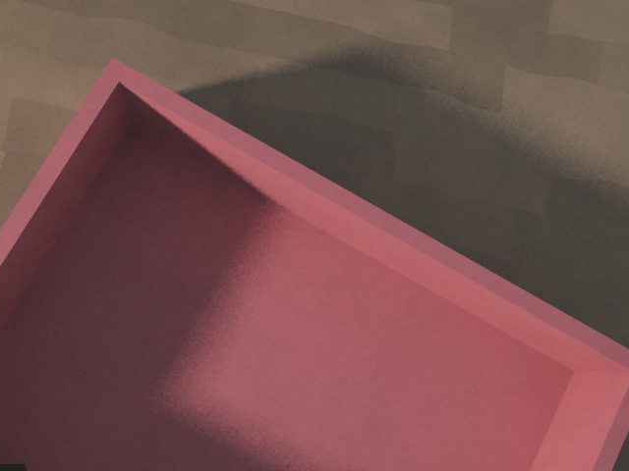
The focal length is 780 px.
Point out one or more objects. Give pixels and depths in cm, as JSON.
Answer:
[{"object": "tray", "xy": [243, 325], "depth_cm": 24.8}]

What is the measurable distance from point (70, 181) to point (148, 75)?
0.178 ft

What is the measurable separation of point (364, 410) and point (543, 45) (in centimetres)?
14.5

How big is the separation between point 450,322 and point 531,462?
5.2cm

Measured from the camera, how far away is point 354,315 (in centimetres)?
25.3

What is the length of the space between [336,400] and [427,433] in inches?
1.22

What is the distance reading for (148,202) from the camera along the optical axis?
0.819ft

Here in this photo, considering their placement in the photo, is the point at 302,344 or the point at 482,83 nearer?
the point at 302,344

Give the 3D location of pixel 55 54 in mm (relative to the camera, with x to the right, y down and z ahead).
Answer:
(-85, -59, 256)

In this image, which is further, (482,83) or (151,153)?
(482,83)

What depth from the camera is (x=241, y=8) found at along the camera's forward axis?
0.27m

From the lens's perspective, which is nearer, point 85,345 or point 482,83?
point 85,345

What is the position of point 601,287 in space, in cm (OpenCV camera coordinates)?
(9.9, 1.8, 27.0)

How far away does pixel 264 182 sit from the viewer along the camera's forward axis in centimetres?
23.7

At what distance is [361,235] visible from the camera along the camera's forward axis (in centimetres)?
23.7

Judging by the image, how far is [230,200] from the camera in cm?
25.3

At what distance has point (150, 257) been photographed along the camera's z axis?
0.25 meters

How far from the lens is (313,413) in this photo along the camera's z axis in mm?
246
